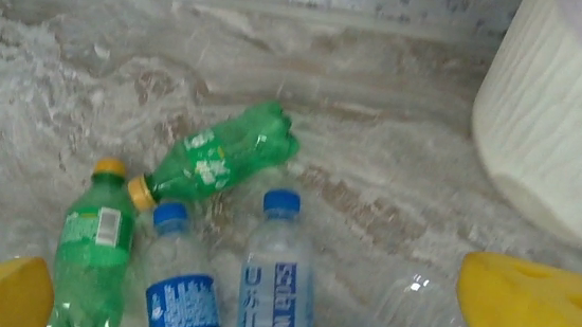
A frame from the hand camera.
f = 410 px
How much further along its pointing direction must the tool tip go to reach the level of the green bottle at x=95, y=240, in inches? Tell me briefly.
7.6 inches along the approach axis.
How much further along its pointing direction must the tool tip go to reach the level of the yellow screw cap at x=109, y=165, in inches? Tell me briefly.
10.7 inches along the approach axis.
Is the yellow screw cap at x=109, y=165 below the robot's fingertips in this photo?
No.
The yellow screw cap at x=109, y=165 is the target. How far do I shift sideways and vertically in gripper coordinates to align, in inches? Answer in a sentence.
To center the yellow screw cap at x=109, y=165 on the tool axis, the gripper moves 5.4 inches to the left and 5.5 inches down.
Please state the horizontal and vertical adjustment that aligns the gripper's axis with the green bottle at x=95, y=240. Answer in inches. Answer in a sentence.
The alignment correction needed for the green bottle at x=95, y=240 in the gripper's frame is 5.0 inches to the left and 6.4 inches down.
